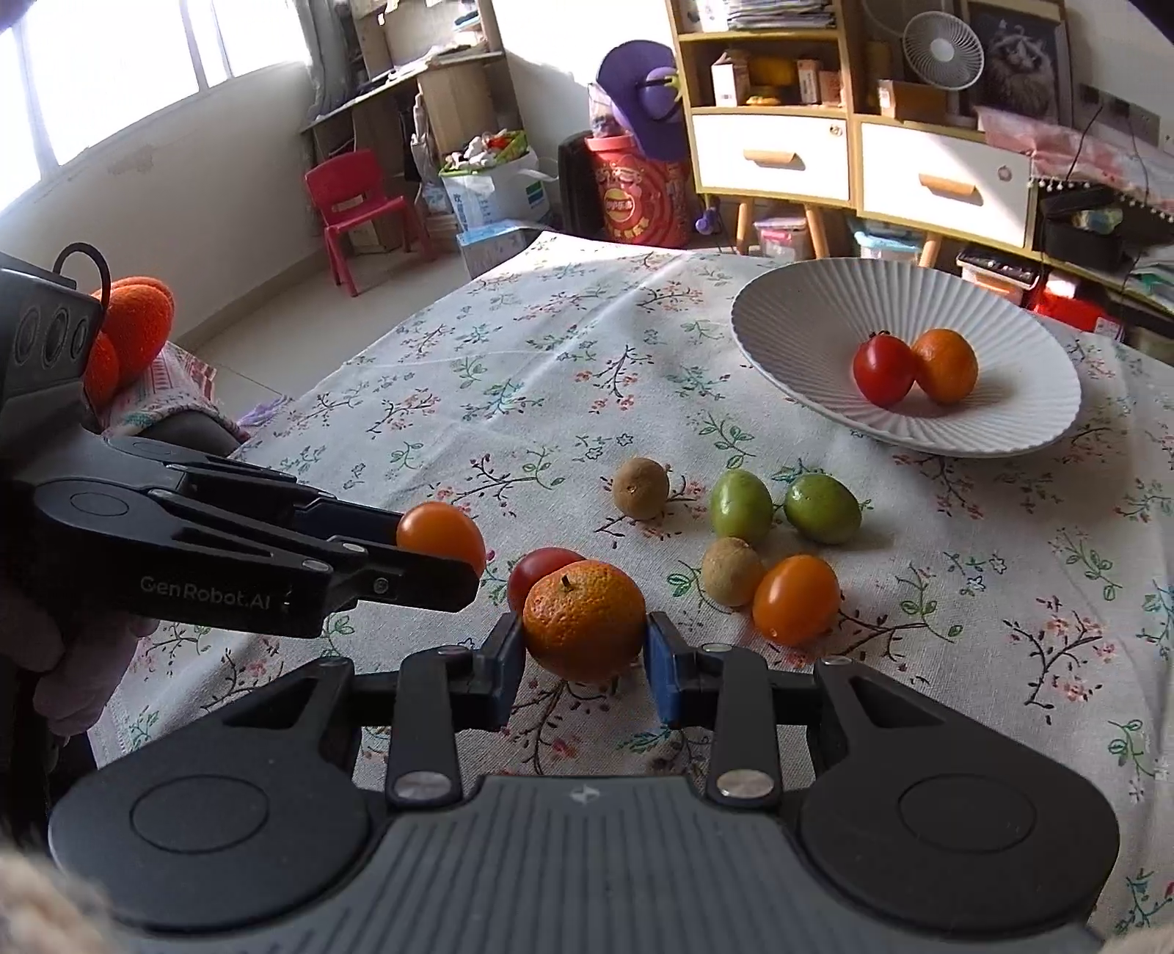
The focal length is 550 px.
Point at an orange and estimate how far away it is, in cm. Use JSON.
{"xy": [947, 365], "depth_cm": 22.7}
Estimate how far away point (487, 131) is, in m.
1.555
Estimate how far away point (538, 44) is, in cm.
126.2
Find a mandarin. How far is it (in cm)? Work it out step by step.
Position in the image: (585, 621)
Edge pixels: (576, 682), (591, 559)
Size in the image = sqrt((591 - 576)**2 + (682 - 559)**2) = 124 px
Actual size ~ 3.1 cm
Depth = focal length * actual size / size in the image = 550 * 3.1 / 124 = 13.8 cm
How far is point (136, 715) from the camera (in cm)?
19.9
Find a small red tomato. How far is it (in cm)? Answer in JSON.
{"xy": [883, 369], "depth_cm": 23.9}
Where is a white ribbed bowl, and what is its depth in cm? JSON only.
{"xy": [808, 316], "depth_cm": 29.8}
